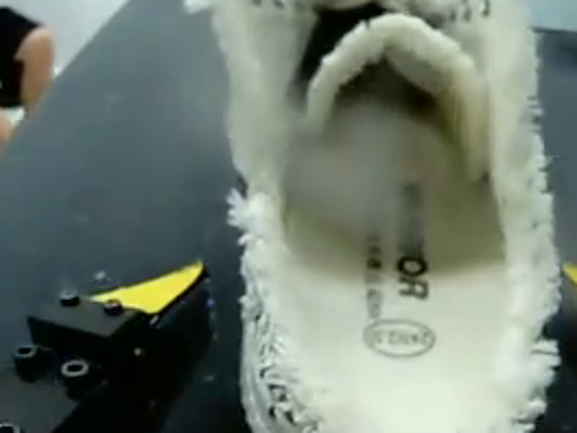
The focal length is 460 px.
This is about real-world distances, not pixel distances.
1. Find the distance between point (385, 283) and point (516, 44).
2.7 inches
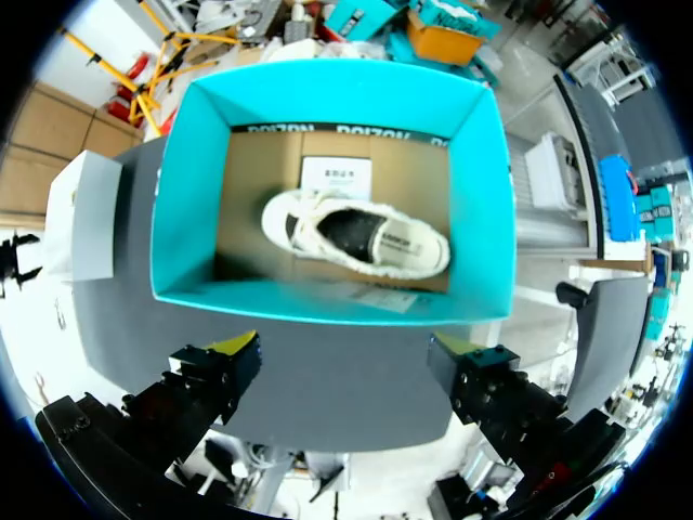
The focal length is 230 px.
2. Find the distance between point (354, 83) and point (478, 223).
9.4 inches
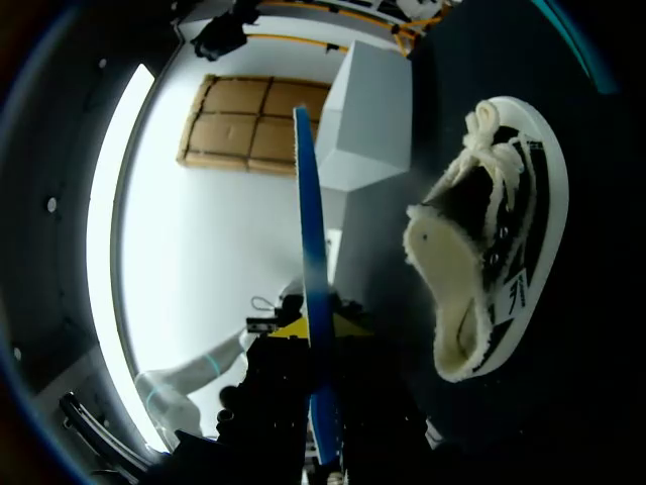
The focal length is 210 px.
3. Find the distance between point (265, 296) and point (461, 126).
60.3 inches
